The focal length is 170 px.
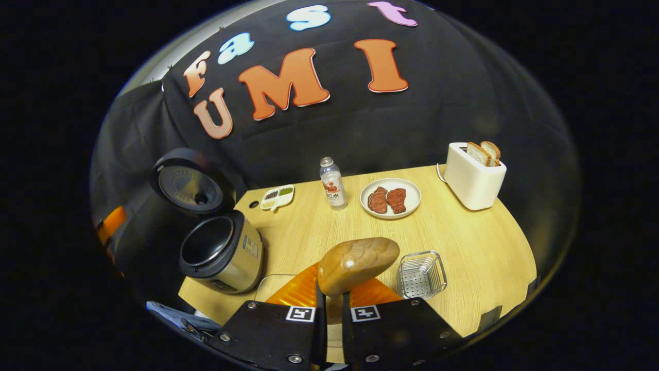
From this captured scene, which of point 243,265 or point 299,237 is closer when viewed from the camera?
point 243,265

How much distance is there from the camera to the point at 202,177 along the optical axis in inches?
11.70

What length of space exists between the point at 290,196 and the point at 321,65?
2.108 feet

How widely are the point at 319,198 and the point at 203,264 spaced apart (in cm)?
50.1

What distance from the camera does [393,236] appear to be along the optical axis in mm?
403

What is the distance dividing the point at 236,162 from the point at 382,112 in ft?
2.642

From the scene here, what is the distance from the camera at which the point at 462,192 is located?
393mm

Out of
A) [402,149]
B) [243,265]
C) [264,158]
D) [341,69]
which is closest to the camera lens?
[243,265]

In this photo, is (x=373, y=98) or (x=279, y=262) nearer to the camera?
(x=279, y=262)

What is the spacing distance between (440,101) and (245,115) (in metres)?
0.874

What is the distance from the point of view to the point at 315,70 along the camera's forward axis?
49.5 centimetres

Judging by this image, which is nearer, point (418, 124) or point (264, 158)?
point (418, 124)

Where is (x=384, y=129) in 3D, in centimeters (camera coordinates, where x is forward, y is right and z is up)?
(63.5, 22.6, 28.1)

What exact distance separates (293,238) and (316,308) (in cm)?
45.5

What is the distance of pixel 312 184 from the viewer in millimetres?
777

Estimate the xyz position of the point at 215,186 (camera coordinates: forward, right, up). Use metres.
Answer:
(0.328, -0.277, 0.005)

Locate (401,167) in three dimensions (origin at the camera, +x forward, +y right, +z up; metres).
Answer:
(0.734, 0.336, 0.111)

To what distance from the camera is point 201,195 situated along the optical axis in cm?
34.6

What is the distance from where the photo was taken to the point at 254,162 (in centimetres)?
80.8

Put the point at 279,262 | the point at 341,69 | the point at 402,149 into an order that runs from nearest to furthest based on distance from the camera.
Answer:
the point at 279,262, the point at 341,69, the point at 402,149

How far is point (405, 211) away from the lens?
0.465 metres

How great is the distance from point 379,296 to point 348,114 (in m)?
0.680

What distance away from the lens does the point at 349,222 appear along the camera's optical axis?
0.499 meters
